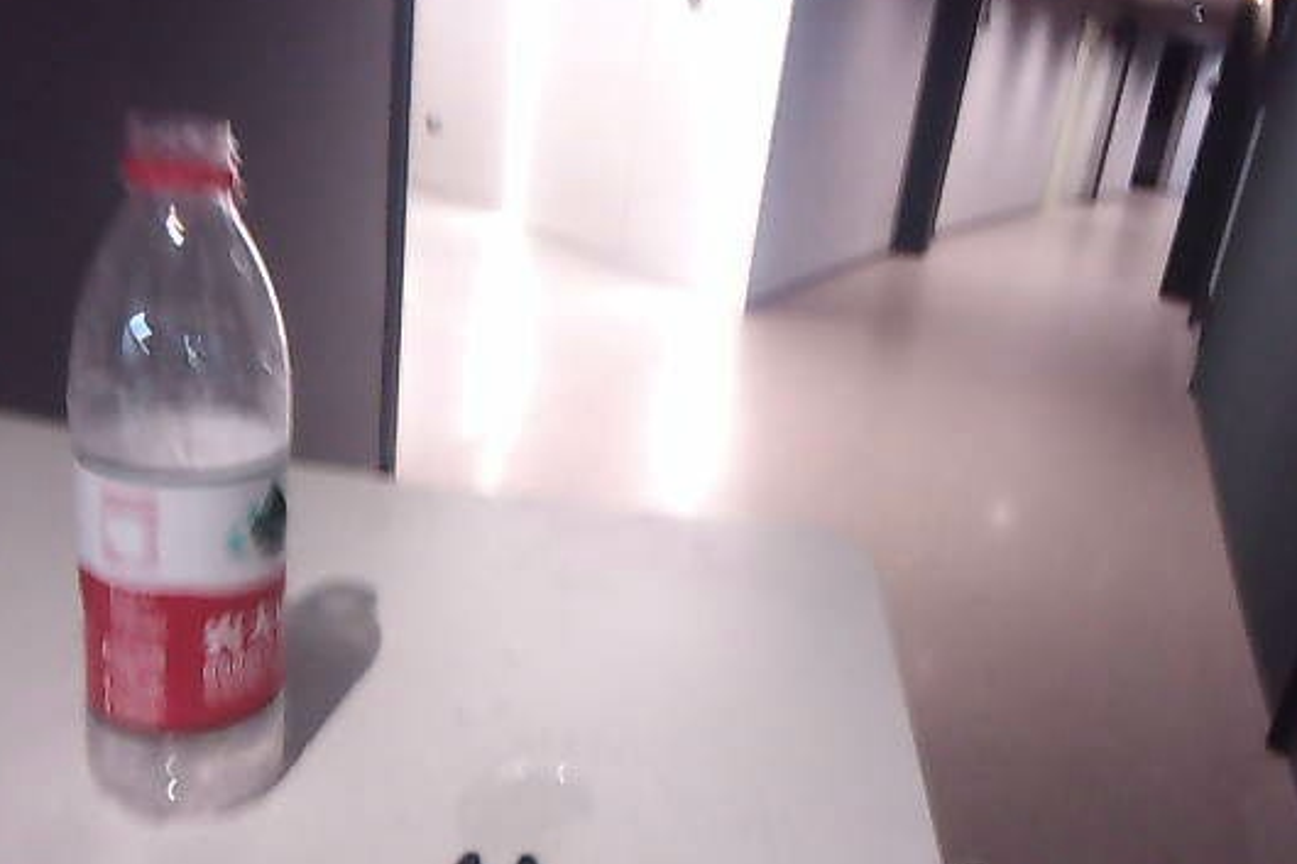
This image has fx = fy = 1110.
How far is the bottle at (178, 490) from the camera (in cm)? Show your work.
Physical size ≈ 22.5 cm
Edge pixels: (178, 118), (178, 811)
Size in the image = 811 − 118 = 693 px
Distance = focal length × physical size / size in the image = 1110 × 22.5 / 693 = 36.0 cm
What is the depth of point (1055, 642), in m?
2.397
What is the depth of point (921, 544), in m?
2.832
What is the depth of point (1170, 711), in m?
2.183
